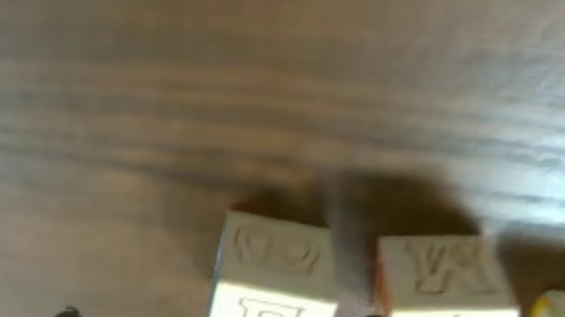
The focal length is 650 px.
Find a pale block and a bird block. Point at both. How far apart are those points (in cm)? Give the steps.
Pale block: pixel (274, 300), depth ≈ 15.8 cm
Bird block: pixel (443, 290), depth ≈ 16.1 cm
Gap in the image plane ≈ 4.3 cm
Depth gap = 16.1 - 15.8 = 0.3 cm
Total distance = sqrt(gap in the image plane^2 + depth gap^2) = sqrt(4.3^2 + 0.3^2) = 4.3 cm
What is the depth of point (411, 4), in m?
0.153
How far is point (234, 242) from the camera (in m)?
0.173
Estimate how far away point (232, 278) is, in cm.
16.1
